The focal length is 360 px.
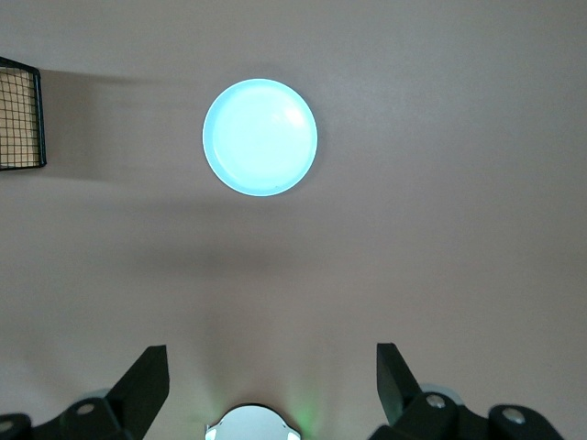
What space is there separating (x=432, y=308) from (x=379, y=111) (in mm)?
362

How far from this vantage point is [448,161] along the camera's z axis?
585 millimetres

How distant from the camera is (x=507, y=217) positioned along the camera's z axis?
0.60 m

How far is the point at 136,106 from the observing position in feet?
1.89

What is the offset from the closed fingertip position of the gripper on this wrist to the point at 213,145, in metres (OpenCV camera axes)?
(-0.123, -0.184, 0.412)

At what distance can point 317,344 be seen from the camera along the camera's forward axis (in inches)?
26.15

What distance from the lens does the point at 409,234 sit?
61.4cm

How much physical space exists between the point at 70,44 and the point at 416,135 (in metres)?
0.57

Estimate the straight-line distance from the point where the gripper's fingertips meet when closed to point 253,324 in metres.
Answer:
0.52

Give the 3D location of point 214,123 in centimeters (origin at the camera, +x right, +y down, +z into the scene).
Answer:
(-13.1, -15.7, 56.7)

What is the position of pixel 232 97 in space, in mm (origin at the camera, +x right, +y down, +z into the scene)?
(-100, -196, 559)

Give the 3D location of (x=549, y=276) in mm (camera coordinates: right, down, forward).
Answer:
(452, 98, 625)

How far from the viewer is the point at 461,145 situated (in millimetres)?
579

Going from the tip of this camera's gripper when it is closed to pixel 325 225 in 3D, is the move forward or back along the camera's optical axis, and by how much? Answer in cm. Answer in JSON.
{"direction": "forward", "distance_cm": 45.0}

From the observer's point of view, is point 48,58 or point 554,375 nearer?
point 48,58

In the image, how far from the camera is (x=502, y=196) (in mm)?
596

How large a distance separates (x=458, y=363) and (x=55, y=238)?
0.78 metres

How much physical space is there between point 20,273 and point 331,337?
0.58 m

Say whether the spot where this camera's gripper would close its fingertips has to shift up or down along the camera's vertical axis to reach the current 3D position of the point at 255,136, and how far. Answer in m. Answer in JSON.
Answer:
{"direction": "up", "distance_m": 0.199}

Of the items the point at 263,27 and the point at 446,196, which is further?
the point at 446,196

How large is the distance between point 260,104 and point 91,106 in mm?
280

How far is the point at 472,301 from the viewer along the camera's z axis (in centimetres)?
63.9

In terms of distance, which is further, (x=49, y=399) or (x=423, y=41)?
(x=49, y=399)

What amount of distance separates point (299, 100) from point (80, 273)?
49.8cm

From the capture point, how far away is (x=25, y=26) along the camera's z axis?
0.55 m
